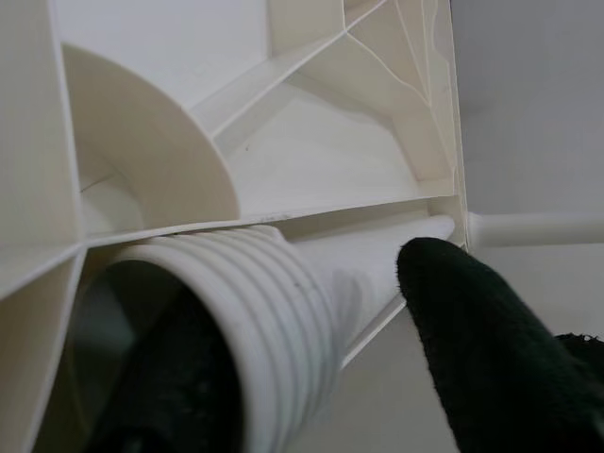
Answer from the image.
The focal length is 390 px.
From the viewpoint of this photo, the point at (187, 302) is 2.4 in away.
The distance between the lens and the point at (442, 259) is 3.2 in.
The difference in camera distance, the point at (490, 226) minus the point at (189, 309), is 13.3 in.
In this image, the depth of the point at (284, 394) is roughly 2.5 in.
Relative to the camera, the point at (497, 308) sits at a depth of 2.6 in.
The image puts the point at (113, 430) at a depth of 2.3 in.
